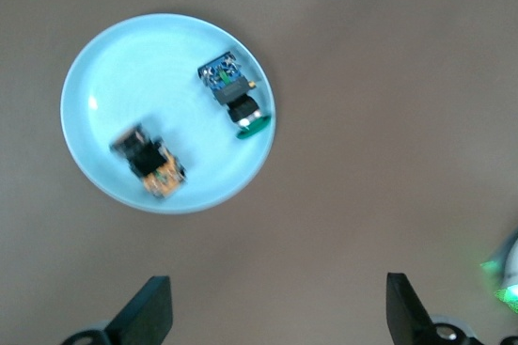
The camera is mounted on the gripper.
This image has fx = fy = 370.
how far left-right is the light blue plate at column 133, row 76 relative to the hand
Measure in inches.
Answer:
It comes to 5.7 inches left.
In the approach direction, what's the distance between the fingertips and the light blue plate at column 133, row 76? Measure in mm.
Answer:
Approx. 174 millimeters.
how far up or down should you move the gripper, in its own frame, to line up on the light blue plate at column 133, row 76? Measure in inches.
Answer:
Move 4.3 inches up.
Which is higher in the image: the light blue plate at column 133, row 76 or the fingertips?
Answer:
In the image, the light blue plate at column 133, row 76 appears higher than the fingertips.
